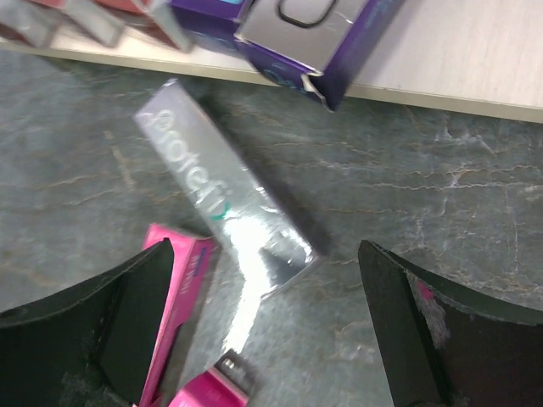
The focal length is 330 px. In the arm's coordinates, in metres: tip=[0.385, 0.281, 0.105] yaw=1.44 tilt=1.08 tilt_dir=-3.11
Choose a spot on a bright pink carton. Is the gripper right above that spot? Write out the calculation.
Bright pink carton: at (193, 250)
Spot straight below the gripper: (292, 254)
Error right in the picture ≈ -0.073 m
Error up in the picture ≈ 0.004 m
Picture right, in the arm's axes = (cos(yaw), sin(yaw)) = (cos(1.44), sin(1.44)) = (0.130, 0.991)
Picture up, in the arm's axes = (-sin(yaw), cos(yaw)) = (-0.991, 0.130)
Move = error right * picture right + error up * picture up = -0.073 * (0.130, 0.991) + 0.004 * (-0.991, 0.130) = (-0.013, -0.072) m
Target = tip + move = (0.385, 0.281) + (-0.013, -0.072) = (0.372, 0.209) m
Length of the move = sqrt((-0.013)^2 + (-0.072)^2) = 0.073 m
Lined up (within 0.02 m)? 0.073 >= 0.02, so no
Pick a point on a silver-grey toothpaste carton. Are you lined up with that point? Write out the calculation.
Silver-grey toothpaste carton: at (248, 220)
Spot straight below the gripper: (292, 254)
Error right in the picture ≈ -0.029 m
Error up in the picture ≈ 0.021 m
Picture right, in the arm's axes = (cos(yaw), sin(yaw)) = (cos(1.44), sin(1.44)) = (0.130, 0.991)
Picture up, in the arm's axes = (-sin(yaw), cos(yaw)) = (-0.991, 0.130)
Move = error right * picture right + error up * picture up = -0.029 * (0.130, 0.991) + 0.021 * (-0.991, 0.130) = (-0.025, -0.026) m
Target = tip + move = (0.385, 0.281) + (-0.025, -0.026) = (0.360, 0.255) m
Length of the move = sqrt((-0.025)^2 + (-0.026)^2) = 0.036 m
Lined up (within 0.02 m)? 0.036 >= 0.02, so no
